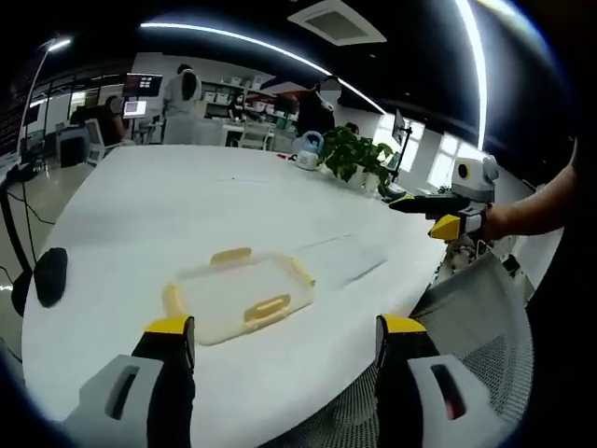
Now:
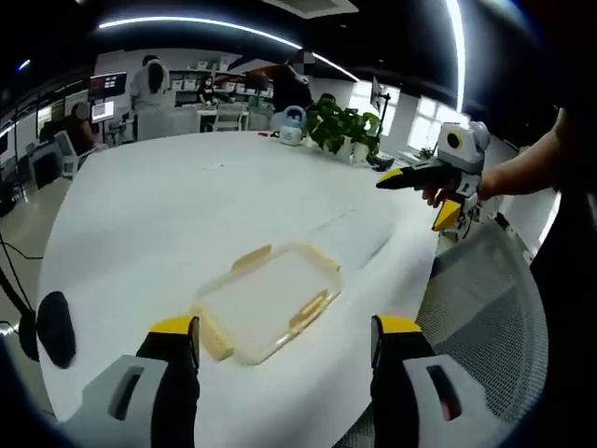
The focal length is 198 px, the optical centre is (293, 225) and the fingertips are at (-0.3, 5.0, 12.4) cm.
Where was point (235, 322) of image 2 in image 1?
[201, 306]
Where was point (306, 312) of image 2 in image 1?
[262, 309]
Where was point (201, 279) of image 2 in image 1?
[183, 265]
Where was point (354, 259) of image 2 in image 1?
[332, 279]
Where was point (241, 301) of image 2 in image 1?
[211, 291]
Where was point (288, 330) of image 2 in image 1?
[244, 323]
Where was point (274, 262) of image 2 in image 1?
[253, 266]
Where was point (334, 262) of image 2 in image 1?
[310, 277]
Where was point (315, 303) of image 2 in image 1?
[274, 304]
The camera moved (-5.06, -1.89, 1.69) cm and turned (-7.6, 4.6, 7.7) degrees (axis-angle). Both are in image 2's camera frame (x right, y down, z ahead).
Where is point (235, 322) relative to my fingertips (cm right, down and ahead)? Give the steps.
Match in image 1: (201, 306)
Lens distortion: too large to triangulate
Depth ~ 18.4 cm
Right of the camera ~ -6.1 cm
Down from the camera ~ 10.1 cm
From the fingertips = (right, down, depth) - fingertips = (-6.1, 10.1, 18.4) - (-0.3, 5.0, 12.4) = (-5.8, 5.1, 6.0) cm
Between the fingers? no
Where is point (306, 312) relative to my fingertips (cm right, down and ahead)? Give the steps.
Match in image 1: (262, 309)
Lens distortion: small
Corrected for the turn = (262, 309) rotated by (7.6, -4.6, -7.7) degrees = (257, 285)
Parallax in x = 257 - 306 = -49 px
Pixels from centre = 257 - 293 = -36 px
Depth = (focal length * move right - pixels from centre * move ahead) / parallax = (198 * (-5.06) - (-36) * 1.69) / (-49) = (-1001.88 - (-60.84)) / (-49) = -941.04 / (-49) = 19.2 cm
Right of the camera ~ 1.3 cm
Down from the camera ~ 9.0 cm
From the fingertips = (right, down, depth) - fingertips = (1.3, 9.0, 19.2) - (-0.3, 5.0, 12.4) = (1.6, 4.0, 6.8) cm
Between the fingers? no
